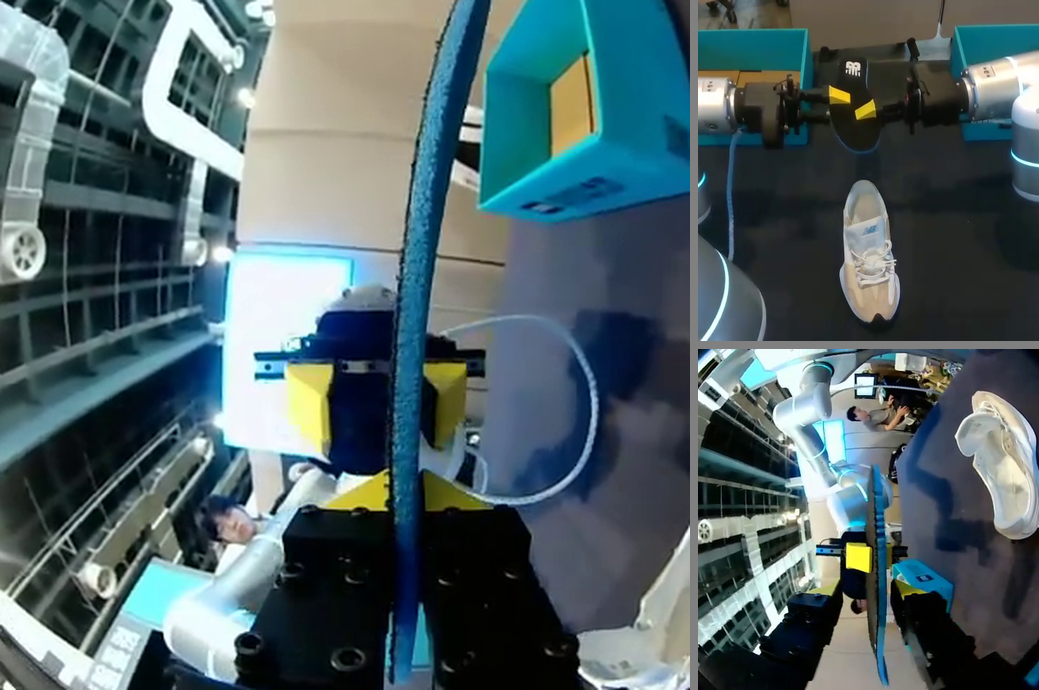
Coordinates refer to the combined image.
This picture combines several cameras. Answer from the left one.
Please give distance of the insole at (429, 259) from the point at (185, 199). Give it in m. Best guess: 6.445 m.
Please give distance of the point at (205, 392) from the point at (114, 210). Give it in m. Best guess: 3.912 m.
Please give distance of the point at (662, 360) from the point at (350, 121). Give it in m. Best guess: 1.931 m.
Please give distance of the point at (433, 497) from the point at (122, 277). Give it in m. Best guess: 6.231 m.
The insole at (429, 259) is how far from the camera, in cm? About 7.3 cm from the camera.
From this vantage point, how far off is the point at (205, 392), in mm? Close to 6899 mm.
